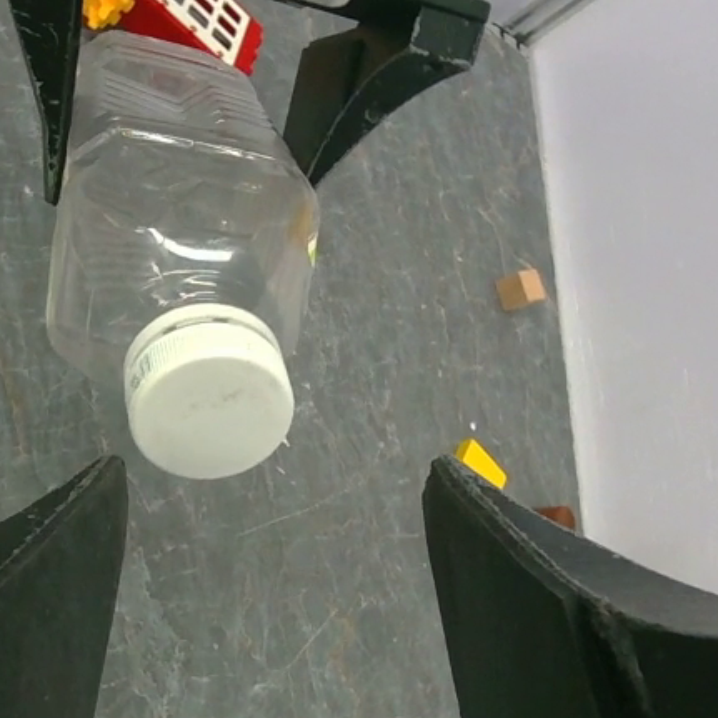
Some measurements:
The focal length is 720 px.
The white cap - right of the hand or not?
Options: Yes | No
No
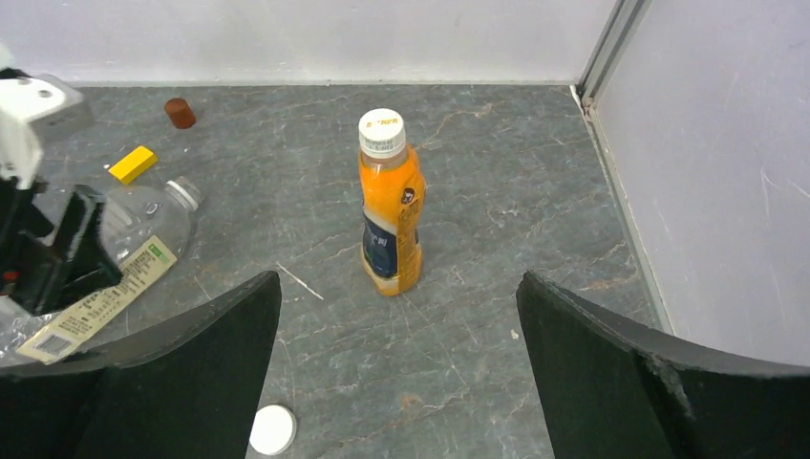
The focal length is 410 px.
The loose white cap - right of the hand or not?
Options: No | Yes
No
